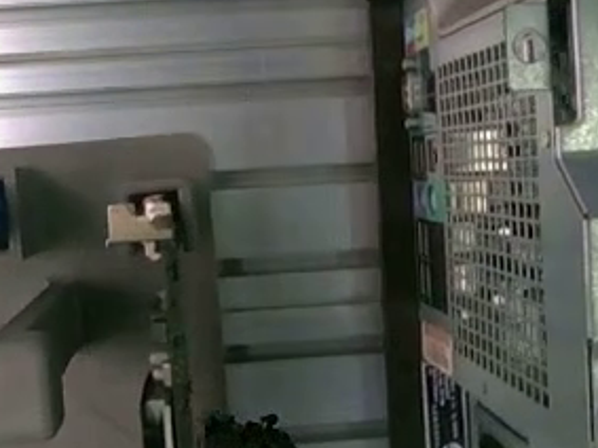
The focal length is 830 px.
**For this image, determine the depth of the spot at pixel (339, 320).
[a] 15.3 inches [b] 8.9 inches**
[a] 15.3 inches

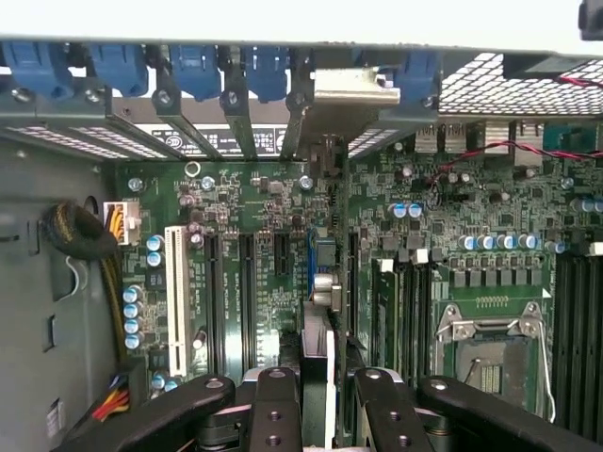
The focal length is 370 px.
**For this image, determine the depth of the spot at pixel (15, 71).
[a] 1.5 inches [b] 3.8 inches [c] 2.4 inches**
[b] 3.8 inches

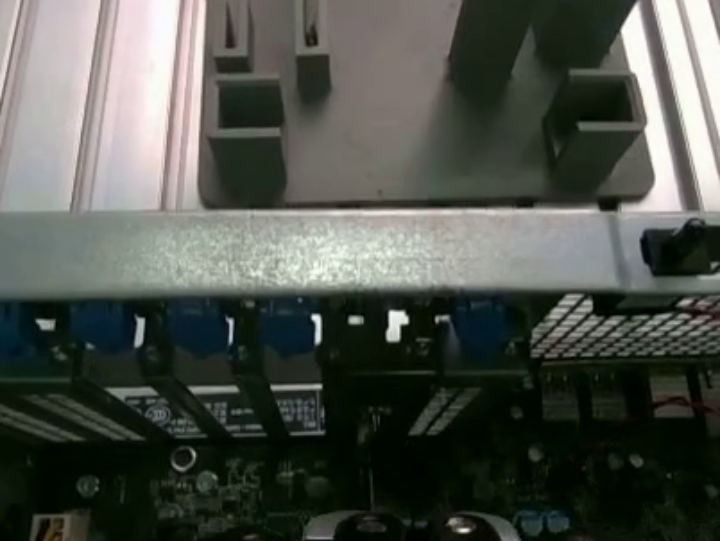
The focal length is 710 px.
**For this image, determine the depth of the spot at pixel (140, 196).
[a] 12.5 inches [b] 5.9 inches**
[a] 12.5 inches

